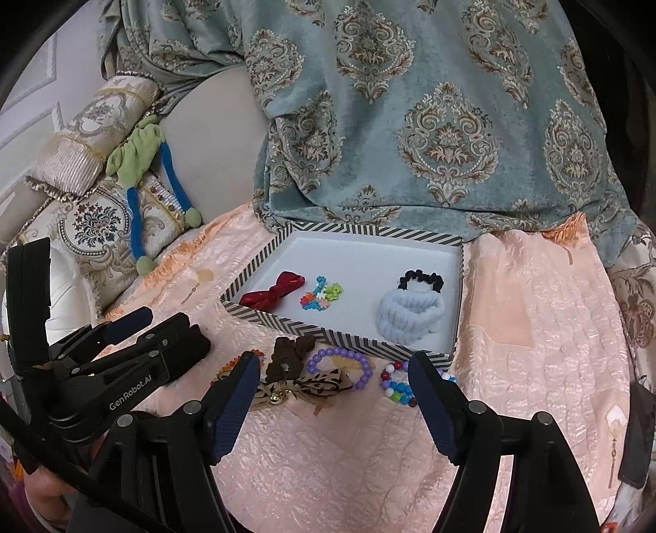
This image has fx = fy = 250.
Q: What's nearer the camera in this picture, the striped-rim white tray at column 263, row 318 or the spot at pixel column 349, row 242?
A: The striped-rim white tray at column 263, row 318 is closer.
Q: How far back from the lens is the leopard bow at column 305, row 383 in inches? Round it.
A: I'd say 10 inches.
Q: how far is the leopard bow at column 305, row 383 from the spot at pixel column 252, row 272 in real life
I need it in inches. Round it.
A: It comes to 9 inches.
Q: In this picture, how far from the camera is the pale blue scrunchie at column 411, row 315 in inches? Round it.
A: 10 inches or so.
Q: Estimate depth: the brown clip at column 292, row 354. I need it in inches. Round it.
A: Roughly 10 inches.
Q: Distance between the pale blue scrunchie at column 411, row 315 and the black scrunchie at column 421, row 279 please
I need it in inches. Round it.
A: 4 inches or so.
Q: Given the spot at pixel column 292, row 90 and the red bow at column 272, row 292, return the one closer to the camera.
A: That's the red bow at column 272, row 292.
